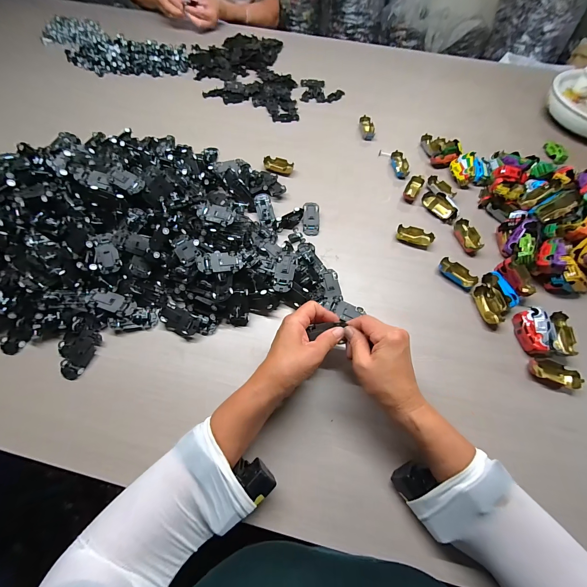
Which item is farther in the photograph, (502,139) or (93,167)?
(502,139)

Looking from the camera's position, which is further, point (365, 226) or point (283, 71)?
point (283, 71)

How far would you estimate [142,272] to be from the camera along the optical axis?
415 mm

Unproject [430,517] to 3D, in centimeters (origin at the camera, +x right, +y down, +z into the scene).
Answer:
(14.5, 23.6, 28.8)

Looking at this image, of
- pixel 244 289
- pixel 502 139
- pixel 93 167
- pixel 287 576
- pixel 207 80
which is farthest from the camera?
pixel 207 80

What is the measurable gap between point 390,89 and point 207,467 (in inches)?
35.24

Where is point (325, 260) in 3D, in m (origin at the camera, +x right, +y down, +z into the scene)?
(0.055, -0.057, 0.473)

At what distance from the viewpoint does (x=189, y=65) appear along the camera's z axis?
739mm

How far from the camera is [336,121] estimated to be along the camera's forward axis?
0.661 m

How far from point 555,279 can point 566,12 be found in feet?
6.449

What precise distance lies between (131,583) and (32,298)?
369mm

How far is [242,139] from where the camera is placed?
2.035 feet

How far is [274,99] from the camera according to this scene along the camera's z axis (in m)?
0.676

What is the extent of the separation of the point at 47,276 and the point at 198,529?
395mm

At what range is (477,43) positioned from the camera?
5.308ft

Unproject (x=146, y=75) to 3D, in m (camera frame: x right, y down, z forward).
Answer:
(-0.388, -0.579, 0.723)

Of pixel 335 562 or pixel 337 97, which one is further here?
pixel 337 97

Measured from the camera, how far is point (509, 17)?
1.545 metres

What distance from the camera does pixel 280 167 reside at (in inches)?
22.38

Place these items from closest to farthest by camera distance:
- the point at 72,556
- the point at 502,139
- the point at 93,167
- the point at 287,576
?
the point at 287,576, the point at 72,556, the point at 93,167, the point at 502,139

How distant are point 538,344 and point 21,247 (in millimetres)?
770

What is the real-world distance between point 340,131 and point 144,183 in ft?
1.500

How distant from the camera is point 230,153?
591mm
